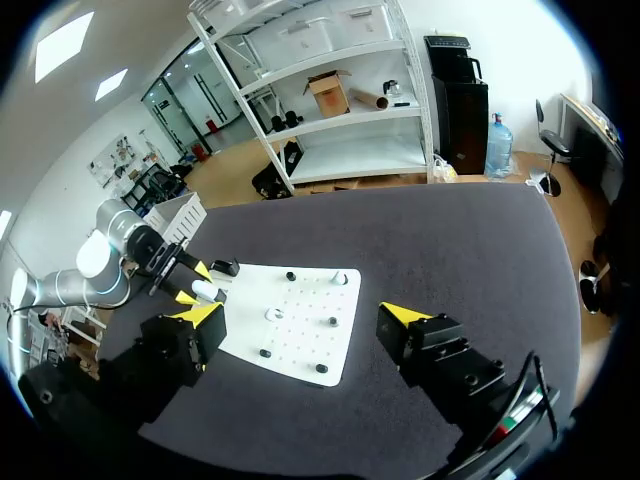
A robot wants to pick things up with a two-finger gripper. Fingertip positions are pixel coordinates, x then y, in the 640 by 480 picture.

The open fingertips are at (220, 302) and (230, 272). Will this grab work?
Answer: No

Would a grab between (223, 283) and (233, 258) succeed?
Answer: Yes

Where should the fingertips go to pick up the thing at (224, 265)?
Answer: [[219, 283], [224, 259]]

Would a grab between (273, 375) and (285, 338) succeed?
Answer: No

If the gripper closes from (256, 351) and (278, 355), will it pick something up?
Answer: Yes

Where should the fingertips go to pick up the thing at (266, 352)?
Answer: [[264, 365], [269, 343]]

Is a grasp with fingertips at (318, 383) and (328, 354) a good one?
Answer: Yes

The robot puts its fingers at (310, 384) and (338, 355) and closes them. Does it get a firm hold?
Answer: Yes

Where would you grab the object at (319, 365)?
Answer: [[319, 381], [326, 356]]

